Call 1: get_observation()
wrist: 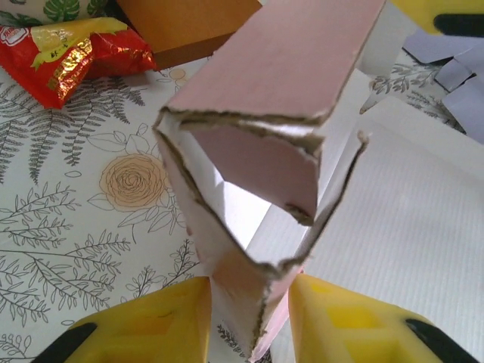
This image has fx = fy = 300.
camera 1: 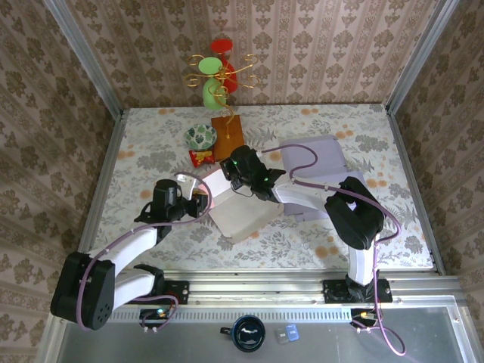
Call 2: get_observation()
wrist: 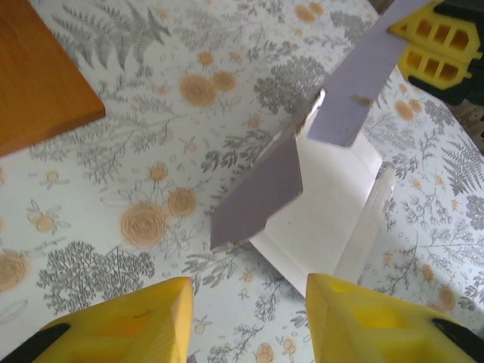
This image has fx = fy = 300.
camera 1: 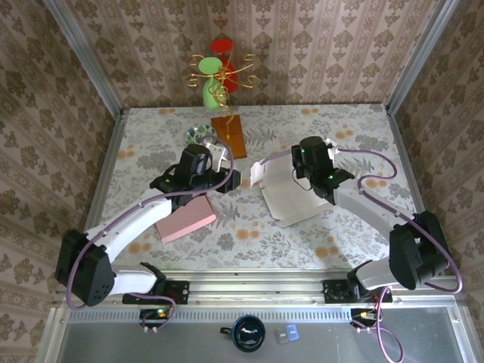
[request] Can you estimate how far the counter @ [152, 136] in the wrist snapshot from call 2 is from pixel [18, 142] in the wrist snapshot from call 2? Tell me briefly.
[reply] approx 113 millimeters
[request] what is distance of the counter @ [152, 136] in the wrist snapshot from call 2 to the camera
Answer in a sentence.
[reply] The depth is 307 millimeters.
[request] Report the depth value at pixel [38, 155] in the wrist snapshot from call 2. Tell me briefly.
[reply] 258 millimeters, roughly.
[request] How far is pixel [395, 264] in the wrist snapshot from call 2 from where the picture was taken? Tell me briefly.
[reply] 367 millimeters, roughly.
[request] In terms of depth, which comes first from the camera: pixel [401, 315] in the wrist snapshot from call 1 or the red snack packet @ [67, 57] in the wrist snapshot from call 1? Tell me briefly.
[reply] Should be pixel [401, 315] in the wrist snapshot from call 1.
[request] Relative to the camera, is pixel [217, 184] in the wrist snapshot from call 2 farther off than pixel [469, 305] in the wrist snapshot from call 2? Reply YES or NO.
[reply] NO
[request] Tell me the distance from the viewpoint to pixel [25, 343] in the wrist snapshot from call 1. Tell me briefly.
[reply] Around 138 millimeters.
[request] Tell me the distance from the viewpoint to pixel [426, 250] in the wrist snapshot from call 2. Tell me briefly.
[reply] About 398 millimeters.
